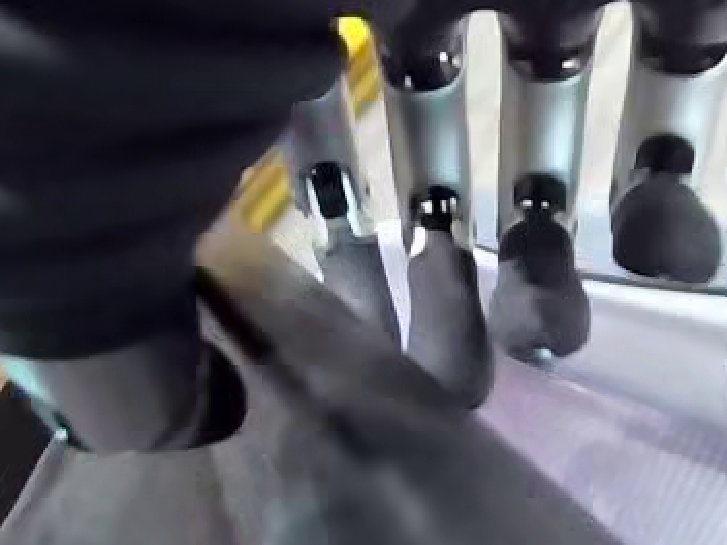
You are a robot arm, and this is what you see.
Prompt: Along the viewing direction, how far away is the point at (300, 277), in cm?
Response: approximately 11.9 cm

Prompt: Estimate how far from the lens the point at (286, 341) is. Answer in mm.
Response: approximately 107 mm

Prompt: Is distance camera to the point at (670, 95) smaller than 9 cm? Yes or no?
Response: no

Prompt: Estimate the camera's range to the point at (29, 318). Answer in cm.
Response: approximately 6.8 cm

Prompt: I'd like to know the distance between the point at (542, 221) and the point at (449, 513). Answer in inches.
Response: approximately 2.6 in

